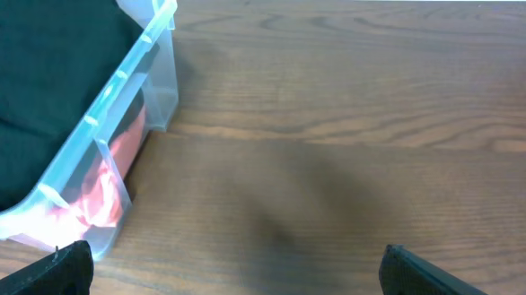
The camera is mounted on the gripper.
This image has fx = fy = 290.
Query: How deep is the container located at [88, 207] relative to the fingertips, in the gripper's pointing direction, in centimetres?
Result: 15.0 centimetres.
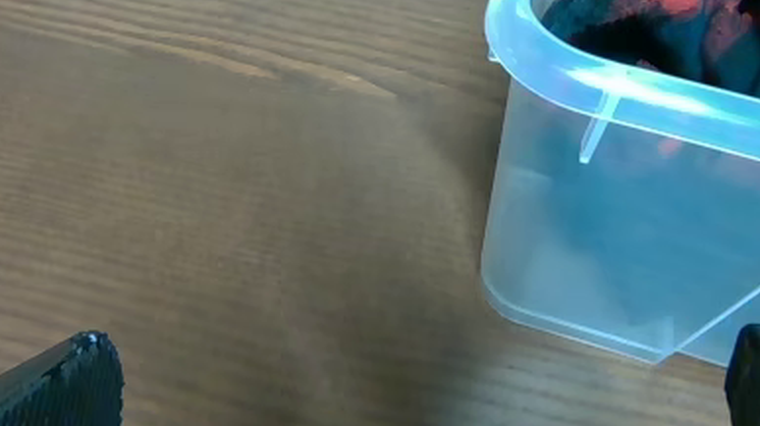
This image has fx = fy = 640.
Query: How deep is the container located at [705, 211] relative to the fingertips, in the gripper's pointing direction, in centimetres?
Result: 6.7 centimetres.
